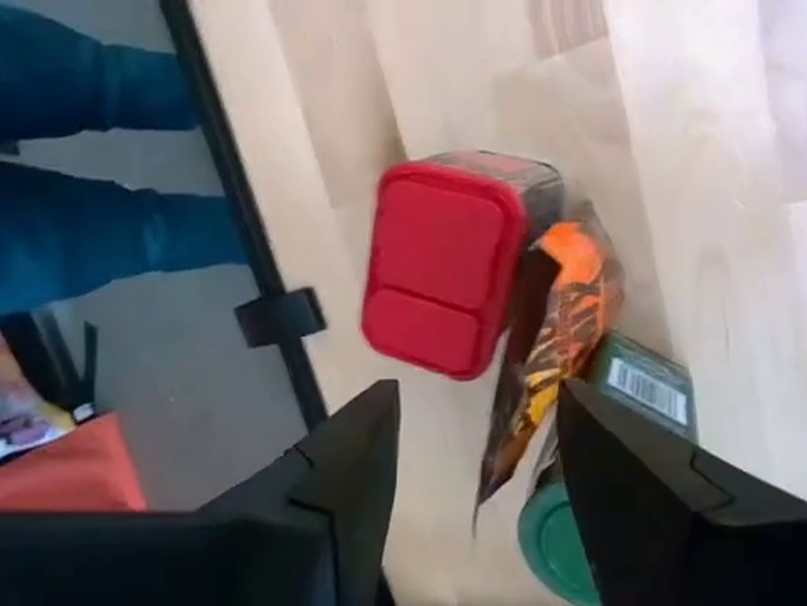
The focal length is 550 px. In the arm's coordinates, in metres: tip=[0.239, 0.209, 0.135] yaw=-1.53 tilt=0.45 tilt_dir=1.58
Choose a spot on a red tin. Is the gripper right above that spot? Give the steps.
Red tin: at (446, 266)
Where the gripper would land: (554, 304)
Offset right in the image ≈ -0.033 m
Offset up in the image ≈ 0.009 m
Image right, in the arm's axes = (cos(yaw), sin(yaw)) = (cos(-1.53), sin(-1.53)) = (0.041, -0.999)
Image up, in the arm's axes = (-sin(yaw), cos(yaw)) = (0.999, 0.041)
Move = offset right × image right + offset up × image up = -0.033 × (0.041, -0.999) + 0.009 × (0.999, 0.041) = (0.008, 0.033) m
New position = tip + move = (0.239, 0.209) + (0.008, 0.033) = (0.247, 0.242) m
Length of the move = √(0.008² + 0.033²) = 0.034 m
Lined up (within 0.02 m)? 0.034 ≥ 0.02, so no
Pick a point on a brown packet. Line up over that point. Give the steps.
Brown packet: at (560, 344)
Where the gripper would land: (554, 304)
Offset right in the image ≈ 0.002 m
Offset up in the image ≈ -0.015 m
Image right, in the arm's axes = (cos(yaw), sin(yaw)) = (cos(-1.53), sin(-1.53)) = (0.041, -0.999)
Image up, in the arm's axes = (-sin(yaw), cos(yaw)) = (0.999, 0.041)
Move = offset right × image right + offset up × image up = 0.002 × (0.041, -0.999) + (-0.015) × (0.999, 0.041) = (-0.015, -0.003) m
New position = tip + move = (0.239, 0.209) + (-0.015, -0.003) = (0.224, 0.206) m
Length of the move = √((-0.015)² + (-0.003)²) = 0.015 m
Lined up before the move (within 0.02 m)? 0.015 < 0.02, so yes
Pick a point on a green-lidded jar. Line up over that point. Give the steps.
Green-lidded jar: at (557, 542)
Where the gripper would land: (554, 304)
Offset right in the image ≈ 0.014 m
Offset up in the image ≈ -0.060 m
Image right, in the arm's axes = (cos(yaw), sin(yaw)) = (cos(-1.53), sin(-1.53)) = (0.041, -0.999)
Image up, in the arm's axes = (-sin(yaw), cos(yaw)) = (0.999, 0.041)
Move = offset right × image right + offset up × image up = 0.014 × (0.041, -0.999) + (-0.060) × (0.999, 0.041) = (-0.059, -0.016) m
New position = tip + move = (0.239, 0.209) + (-0.059, -0.016) = (0.180, 0.193) m
Length of the move = √((-0.059)² + (-0.016)²) = 0.061 m
Lined up before the move (within 0.02 m)? 0.061 ≥ 0.02, so no
